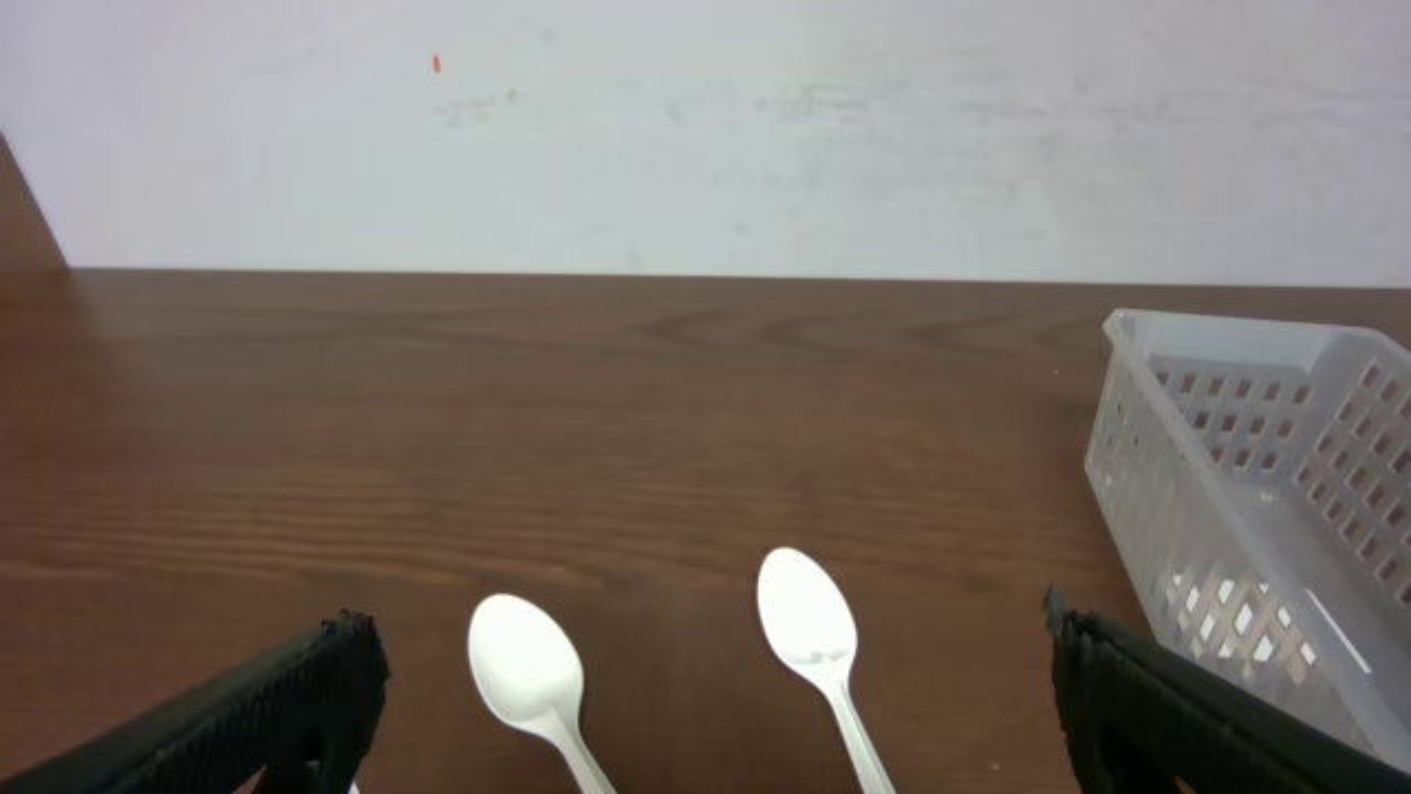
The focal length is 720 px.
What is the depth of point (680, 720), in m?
0.27
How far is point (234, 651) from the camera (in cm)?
28.8
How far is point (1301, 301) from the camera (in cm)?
58.9
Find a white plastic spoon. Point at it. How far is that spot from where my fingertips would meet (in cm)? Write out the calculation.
Where the fingertips would meet: at (705, 652), depth: about 9.5 cm
White plastic spoon: at (525, 669), depth: about 27.4 cm
Ahead = object depth - fingertip depth = 27.4 - 9.5 = 17.9 cm
Right of the fingertips: about -7.1 cm
Down from the fingertips: about 7.0 cm
Distance = sqrt(ahead^2 + right^2 + down^2) = sqrt(17.9^2 + (-7.1)^2 + 7.0^2) = 20.5 cm
